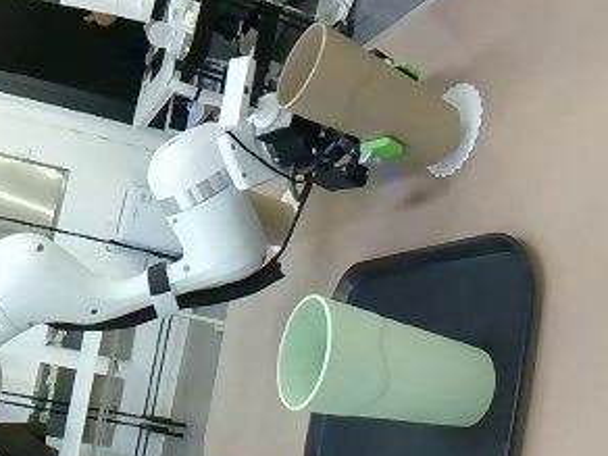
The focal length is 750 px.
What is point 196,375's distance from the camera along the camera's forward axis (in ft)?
13.377

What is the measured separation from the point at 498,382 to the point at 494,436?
0.043 metres

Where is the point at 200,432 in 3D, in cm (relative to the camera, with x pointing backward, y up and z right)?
(-379.5, -106.5, -52.8)

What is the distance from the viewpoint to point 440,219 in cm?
72.7

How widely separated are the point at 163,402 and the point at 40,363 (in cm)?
74.6

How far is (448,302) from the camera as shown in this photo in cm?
67.7

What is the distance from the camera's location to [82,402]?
3494mm

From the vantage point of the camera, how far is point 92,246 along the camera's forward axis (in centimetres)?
433.6

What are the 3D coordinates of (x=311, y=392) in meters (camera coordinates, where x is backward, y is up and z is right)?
(-0.549, -0.121, 0.007)

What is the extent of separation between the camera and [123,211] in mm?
4481

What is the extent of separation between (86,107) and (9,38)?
704 mm

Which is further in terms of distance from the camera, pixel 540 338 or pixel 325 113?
pixel 325 113

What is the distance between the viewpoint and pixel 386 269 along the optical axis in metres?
0.785

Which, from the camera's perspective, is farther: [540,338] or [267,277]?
[267,277]

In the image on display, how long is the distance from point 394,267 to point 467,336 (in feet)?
0.492

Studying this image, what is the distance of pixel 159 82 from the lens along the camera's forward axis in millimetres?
3545

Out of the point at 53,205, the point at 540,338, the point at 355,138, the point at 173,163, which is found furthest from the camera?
the point at 53,205

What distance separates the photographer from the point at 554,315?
0.546 meters

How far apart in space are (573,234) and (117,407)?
3.842 meters

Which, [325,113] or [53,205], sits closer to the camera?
[325,113]

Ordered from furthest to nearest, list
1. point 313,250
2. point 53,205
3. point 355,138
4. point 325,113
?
point 53,205 > point 313,250 > point 355,138 > point 325,113

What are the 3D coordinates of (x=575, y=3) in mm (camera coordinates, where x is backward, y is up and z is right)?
(-605, 196, 238)

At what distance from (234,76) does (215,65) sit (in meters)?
2.623
